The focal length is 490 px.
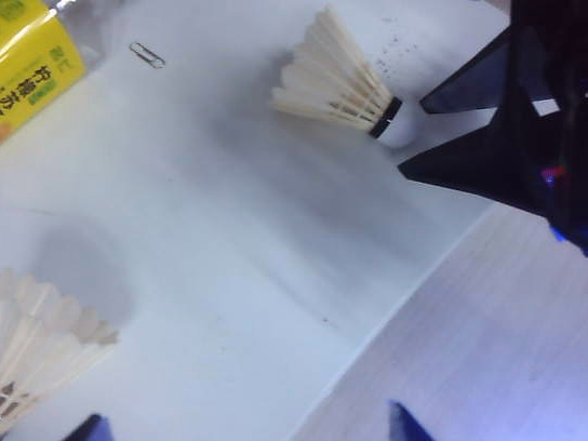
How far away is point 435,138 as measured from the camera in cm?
30.9

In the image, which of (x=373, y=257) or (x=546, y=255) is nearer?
(x=373, y=257)

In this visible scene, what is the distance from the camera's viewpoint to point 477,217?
28.9cm

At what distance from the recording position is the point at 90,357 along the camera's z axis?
8.45 inches

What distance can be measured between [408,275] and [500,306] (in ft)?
0.319

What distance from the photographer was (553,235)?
346 mm

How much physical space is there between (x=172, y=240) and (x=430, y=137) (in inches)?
6.68

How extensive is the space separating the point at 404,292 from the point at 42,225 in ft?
0.663

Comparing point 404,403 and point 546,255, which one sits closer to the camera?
point 404,403

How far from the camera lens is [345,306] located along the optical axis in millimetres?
263

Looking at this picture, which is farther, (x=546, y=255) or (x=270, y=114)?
(x=546, y=255)

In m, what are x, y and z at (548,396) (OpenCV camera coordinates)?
(0.159, 0.110, 0.307)

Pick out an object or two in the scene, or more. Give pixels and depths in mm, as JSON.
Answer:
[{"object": "paper clip", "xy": [146, 53], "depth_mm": 323}]

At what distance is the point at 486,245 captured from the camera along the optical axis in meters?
0.345

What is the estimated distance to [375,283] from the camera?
26.9cm

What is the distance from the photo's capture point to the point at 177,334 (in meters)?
0.252

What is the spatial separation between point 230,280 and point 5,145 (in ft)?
0.513

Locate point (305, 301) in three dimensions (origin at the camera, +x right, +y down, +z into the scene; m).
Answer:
(0.006, 0.043, 0.263)
